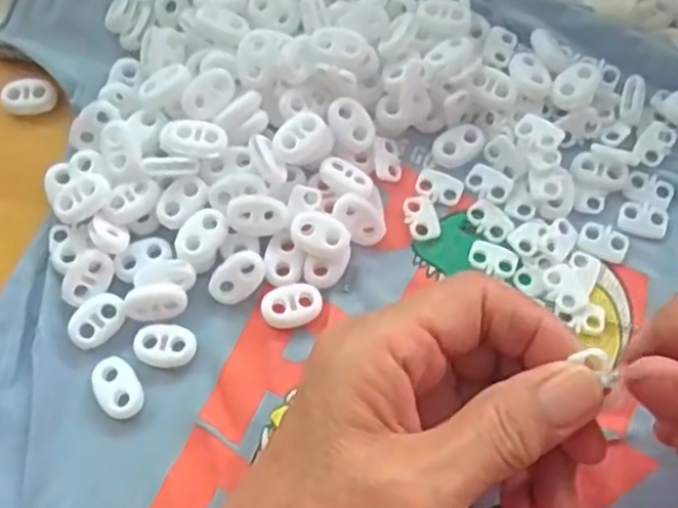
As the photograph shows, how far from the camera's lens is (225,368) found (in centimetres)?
27.3

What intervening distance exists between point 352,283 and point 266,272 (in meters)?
0.03

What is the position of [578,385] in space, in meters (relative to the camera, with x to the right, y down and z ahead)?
(0.067, 0.037, 0.207)

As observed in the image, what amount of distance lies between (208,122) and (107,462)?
0.430ft

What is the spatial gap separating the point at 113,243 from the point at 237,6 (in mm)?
110

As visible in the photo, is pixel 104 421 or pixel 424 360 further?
pixel 104 421

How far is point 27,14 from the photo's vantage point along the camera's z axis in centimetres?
32.0

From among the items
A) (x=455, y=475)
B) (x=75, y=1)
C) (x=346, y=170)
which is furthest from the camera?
(x=75, y=1)

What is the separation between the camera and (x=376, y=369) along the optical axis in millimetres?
205

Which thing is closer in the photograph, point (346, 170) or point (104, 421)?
point (104, 421)

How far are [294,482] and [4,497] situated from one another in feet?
0.39

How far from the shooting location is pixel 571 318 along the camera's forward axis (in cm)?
27.7

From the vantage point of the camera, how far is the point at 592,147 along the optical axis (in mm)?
299

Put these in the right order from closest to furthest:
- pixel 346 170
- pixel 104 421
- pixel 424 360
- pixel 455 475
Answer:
pixel 455 475, pixel 424 360, pixel 104 421, pixel 346 170

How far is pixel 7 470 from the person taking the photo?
26.0 cm

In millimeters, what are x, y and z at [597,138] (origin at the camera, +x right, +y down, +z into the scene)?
(105, -47, 301)

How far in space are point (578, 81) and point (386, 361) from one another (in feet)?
0.52

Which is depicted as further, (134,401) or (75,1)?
(75,1)

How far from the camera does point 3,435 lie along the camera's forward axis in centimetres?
26.3

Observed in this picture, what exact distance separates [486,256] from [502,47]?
0.09 meters

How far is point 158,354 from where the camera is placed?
0.27 m

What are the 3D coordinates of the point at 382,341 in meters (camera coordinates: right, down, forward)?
(0.012, 0.025, 0.209)

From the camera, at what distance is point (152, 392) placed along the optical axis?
0.889 feet
